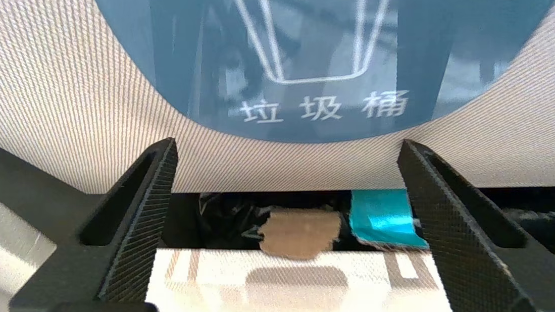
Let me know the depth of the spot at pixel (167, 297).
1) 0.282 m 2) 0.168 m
2) 0.168 m
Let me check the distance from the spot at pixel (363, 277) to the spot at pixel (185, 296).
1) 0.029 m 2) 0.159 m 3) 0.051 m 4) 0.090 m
4) 0.090 m
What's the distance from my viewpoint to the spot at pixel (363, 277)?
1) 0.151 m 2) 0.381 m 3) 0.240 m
1) 0.151 m
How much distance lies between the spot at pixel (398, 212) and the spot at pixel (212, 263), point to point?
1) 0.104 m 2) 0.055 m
1) 0.104 m
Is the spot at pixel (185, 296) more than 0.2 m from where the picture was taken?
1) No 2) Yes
1) No
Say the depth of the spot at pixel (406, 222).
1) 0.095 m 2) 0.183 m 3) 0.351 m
2) 0.183 m
